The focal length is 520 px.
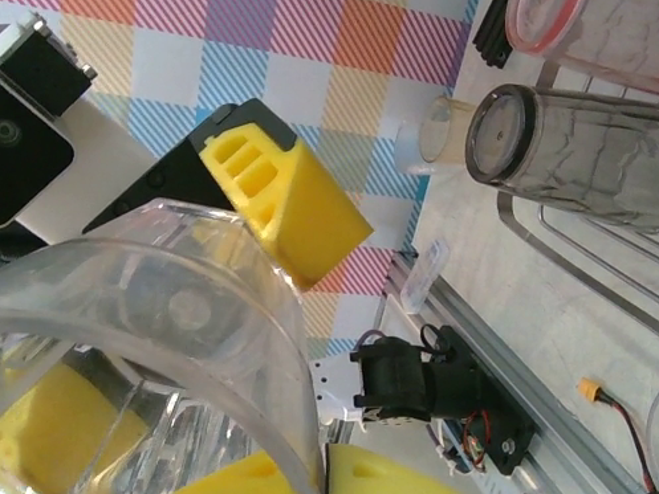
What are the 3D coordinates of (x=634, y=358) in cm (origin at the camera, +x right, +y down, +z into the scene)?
(23.2, 8.5, 40.1)

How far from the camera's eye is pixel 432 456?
2.193 feet

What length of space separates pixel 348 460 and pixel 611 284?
0.417 m

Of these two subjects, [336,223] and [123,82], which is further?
[123,82]

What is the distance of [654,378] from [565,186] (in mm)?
171

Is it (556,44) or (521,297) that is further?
(521,297)

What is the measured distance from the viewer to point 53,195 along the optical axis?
0.183m

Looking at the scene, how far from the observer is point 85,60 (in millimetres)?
657

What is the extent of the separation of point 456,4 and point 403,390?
1.761 feet

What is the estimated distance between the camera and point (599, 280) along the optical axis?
443mm

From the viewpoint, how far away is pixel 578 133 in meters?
0.314

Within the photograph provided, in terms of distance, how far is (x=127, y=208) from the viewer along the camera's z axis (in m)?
0.184

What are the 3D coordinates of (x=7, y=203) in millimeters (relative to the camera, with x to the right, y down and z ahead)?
(-108, -15, 170)

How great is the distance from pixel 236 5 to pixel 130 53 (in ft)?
0.488

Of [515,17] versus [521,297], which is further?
[521,297]

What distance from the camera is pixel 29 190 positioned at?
171 mm

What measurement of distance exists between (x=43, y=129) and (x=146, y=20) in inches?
22.42

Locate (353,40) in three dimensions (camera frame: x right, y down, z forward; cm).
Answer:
(3.2, -28.1, 72.7)

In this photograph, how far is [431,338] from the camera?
0.691m

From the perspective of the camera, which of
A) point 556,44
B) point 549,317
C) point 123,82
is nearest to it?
point 556,44

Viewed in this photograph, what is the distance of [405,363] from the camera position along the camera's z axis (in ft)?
1.771

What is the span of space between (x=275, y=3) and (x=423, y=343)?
0.487 metres

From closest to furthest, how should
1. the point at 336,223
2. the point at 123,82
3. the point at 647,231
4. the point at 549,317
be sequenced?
the point at 336,223
the point at 647,231
the point at 549,317
the point at 123,82
